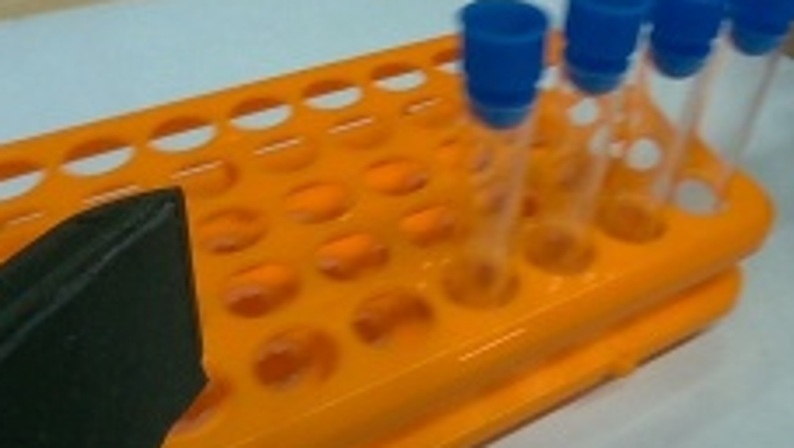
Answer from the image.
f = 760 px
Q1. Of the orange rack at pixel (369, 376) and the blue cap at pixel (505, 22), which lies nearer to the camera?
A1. The blue cap.

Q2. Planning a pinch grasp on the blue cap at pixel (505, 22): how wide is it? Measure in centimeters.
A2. Roughly 1.4 cm.

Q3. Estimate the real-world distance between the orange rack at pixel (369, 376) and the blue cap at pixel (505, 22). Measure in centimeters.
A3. Roughly 7.6 cm.

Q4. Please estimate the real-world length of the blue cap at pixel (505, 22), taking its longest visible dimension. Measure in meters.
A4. Roughly 0.022 m.

